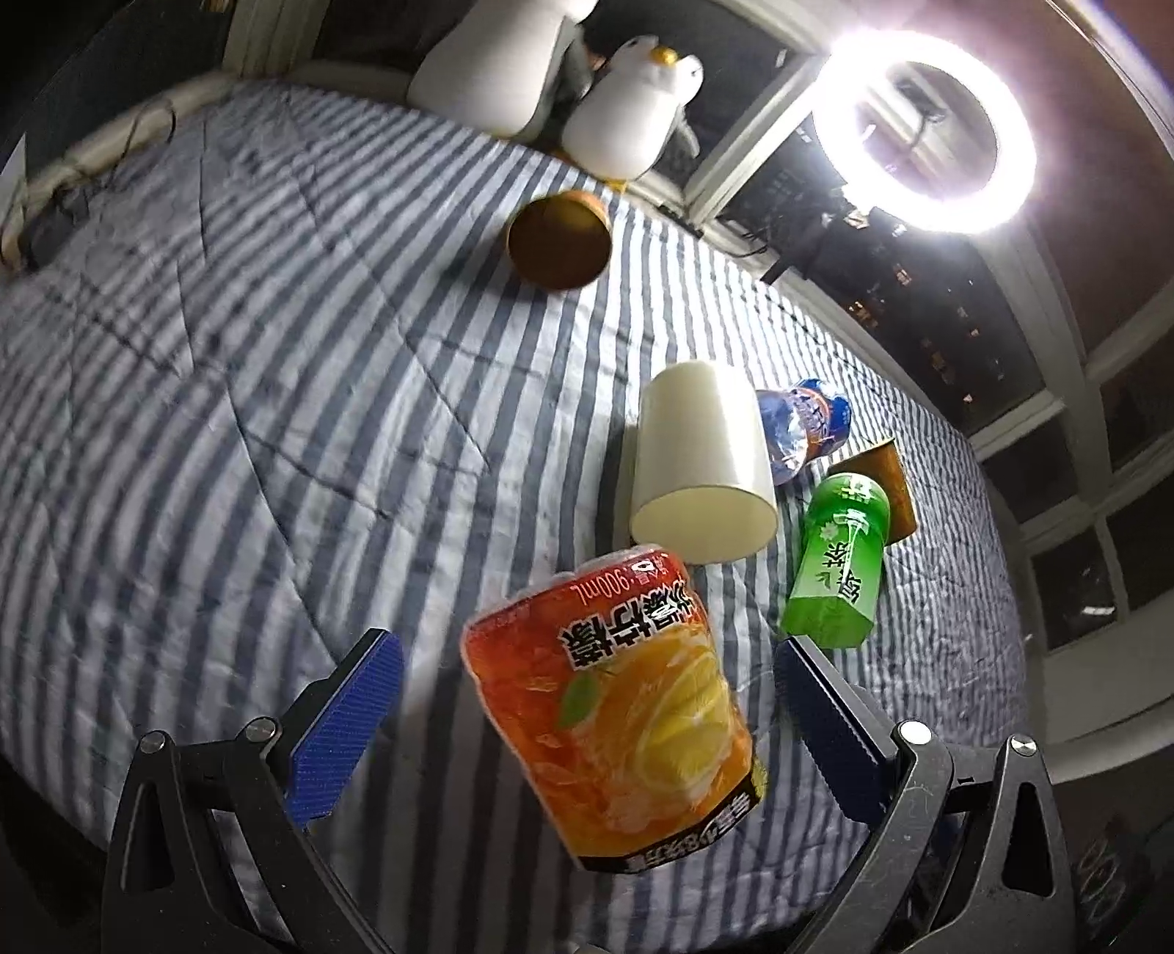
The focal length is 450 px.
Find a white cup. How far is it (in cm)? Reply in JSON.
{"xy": [698, 470], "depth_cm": 19.9}
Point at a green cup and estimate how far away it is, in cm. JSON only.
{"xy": [837, 566], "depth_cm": 24.7}
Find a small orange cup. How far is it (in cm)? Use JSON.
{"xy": [562, 239], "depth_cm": 27.5}
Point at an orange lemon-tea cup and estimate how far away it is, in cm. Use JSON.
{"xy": [624, 712], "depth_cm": 11.4}
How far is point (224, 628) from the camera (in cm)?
13.0
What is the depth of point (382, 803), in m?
0.132
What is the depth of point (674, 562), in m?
0.141
